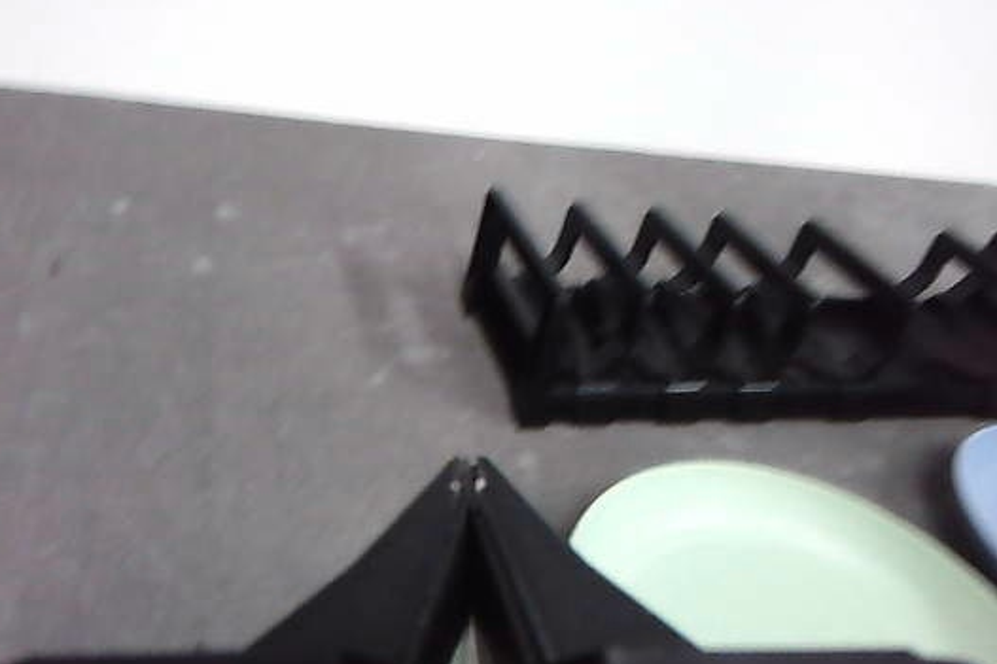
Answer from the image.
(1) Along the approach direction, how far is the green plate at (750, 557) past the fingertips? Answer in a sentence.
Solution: Measured along the approach axis, the fingertips are short of the green plate at (750, 557) by 20.2 centimeters.
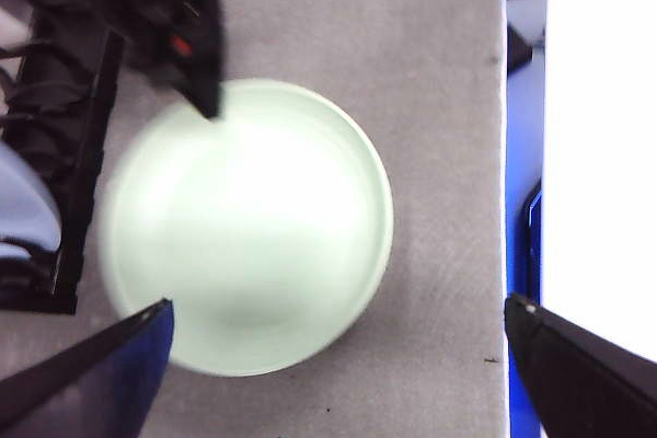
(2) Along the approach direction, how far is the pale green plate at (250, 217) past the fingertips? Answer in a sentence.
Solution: Measured along the approach axis, the fingertips are short of the pale green plate at (250, 217) by 23.3 centimeters.
